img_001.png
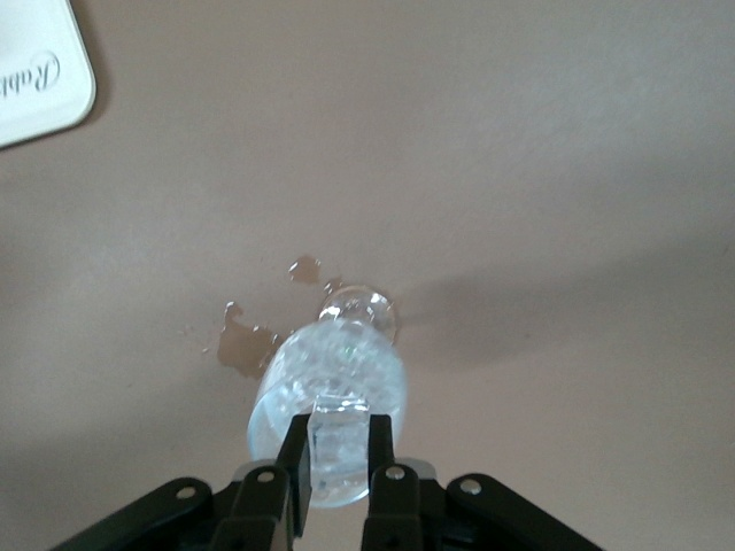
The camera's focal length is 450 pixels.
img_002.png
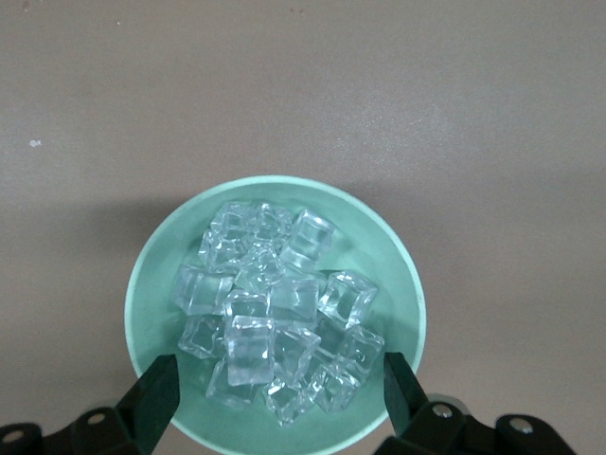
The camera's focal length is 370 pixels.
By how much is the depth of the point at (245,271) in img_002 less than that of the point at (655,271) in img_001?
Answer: 17.1 cm
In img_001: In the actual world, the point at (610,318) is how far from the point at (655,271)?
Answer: 5.2 cm
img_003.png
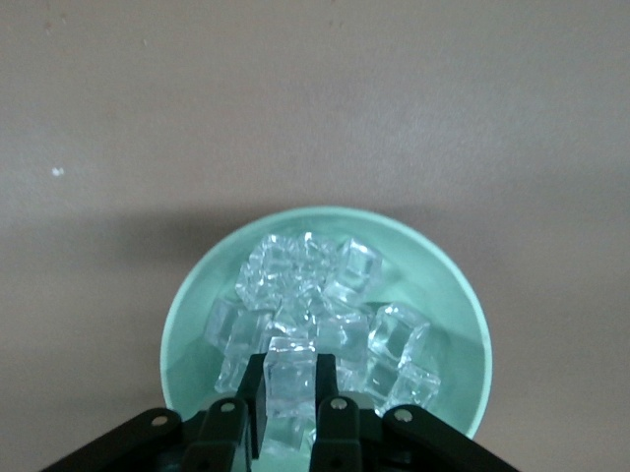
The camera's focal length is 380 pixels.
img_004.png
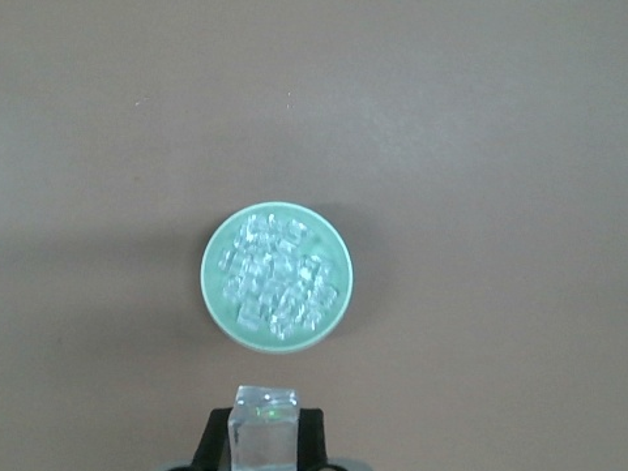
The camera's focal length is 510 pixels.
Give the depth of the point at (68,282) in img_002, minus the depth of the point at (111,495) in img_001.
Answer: -21.6 cm
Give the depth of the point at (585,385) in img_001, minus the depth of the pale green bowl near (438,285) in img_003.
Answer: 21.6 cm
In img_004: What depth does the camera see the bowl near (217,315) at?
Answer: 45.7 cm
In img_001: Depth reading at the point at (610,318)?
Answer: 37.2 cm
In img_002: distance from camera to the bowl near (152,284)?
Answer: 17.5 cm
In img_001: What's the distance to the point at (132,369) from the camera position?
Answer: 40.8 cm
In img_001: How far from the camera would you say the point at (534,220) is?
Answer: 36.3 cm
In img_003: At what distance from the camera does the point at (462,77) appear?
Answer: 19.1 cm
